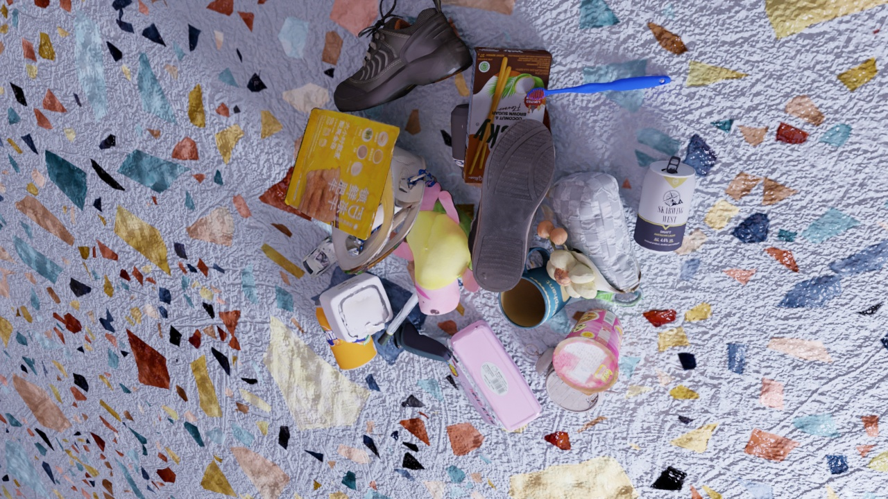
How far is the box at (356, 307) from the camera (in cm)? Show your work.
Edges: (328, 323), (387, 294)
Actual size ≈ 11.6 cm
Size in pixels = √((387 − 328)² + (323 − 294)²) = 66 px
Focal length ≈ 640 px
Distance = focal length × actual size ÷ size in pixels = 640 × 11.6 ÷ 66 = 112.5 cm
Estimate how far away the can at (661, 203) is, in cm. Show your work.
Edges: (675, 156), (654, 250)
Actual size ≈ 12.9 cm
Size in pixels = √((675 − 654)² + (250 − 156)²) = 96 px
Distance = focal length × actual size ÷ size in pixels = 640 × 12.9 ÷ 96 = 86.0 cm
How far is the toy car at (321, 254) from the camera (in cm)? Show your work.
Edges: (305, 270), (333, 243)
Actual size ≈ 7.2 cm
Size in pixels = √((333 − 305)² + (270 − 243)²) = 39 px
Distance = focal length × actual size ÷ size in pixels = 640 × 7.2 ÷ 39 = 118.2 cm
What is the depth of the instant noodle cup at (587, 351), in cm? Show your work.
Edges: (589, 310), (589, 393)
Actual size ≈ 12.7 cm
Size in pixels = 393 − 310 = 83 px
Distance = focal length × actual size ÷ size in pixels = 640 × 12.7 ÷ 83 = 97.9 cm
